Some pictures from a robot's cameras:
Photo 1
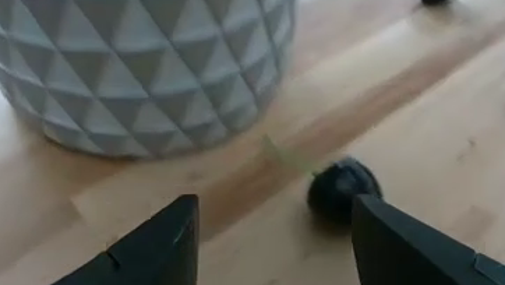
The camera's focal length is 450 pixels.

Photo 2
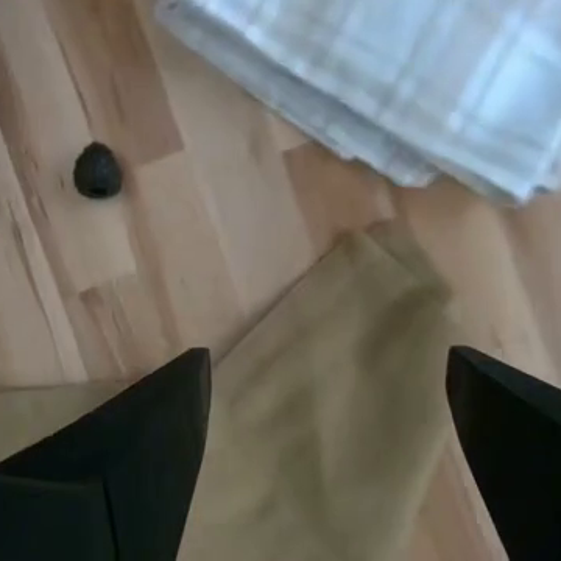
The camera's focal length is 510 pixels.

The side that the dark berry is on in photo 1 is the right.
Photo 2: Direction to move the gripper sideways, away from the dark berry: right.
